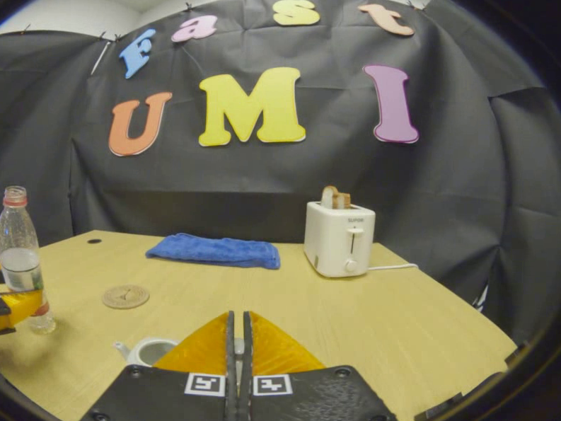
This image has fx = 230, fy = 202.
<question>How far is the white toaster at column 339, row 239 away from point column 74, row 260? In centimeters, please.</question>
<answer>around 68.8 centimeters</answer>
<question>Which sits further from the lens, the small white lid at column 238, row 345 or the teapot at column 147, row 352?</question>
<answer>the teapot</answer>
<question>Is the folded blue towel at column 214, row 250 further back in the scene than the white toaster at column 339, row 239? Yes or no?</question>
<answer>yes</answer>
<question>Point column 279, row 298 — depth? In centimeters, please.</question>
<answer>around 38.5 centimeters</answer>
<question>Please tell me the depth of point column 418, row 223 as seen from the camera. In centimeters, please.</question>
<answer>around 63.7 centimeters</answer>
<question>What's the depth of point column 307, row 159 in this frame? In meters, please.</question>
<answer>around 0.668 meters</answer>
